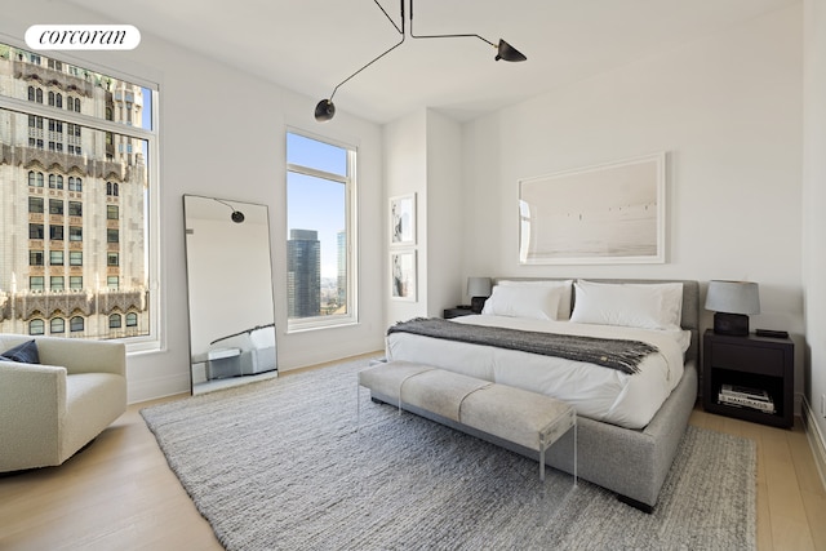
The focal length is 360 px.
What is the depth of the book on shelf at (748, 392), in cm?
274.2
